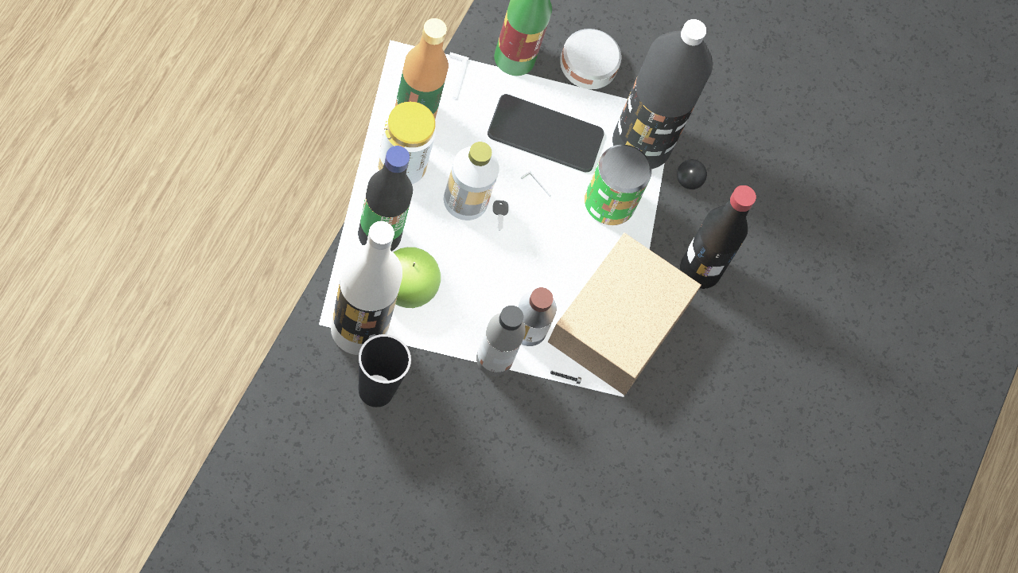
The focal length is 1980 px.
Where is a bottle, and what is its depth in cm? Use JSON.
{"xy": [471, 181], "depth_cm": 264.2}
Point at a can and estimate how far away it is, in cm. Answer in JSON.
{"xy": [590, 59], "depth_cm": 283.4}
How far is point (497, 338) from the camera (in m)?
2.55
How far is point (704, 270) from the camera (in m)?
2.70
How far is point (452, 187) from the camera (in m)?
2.68
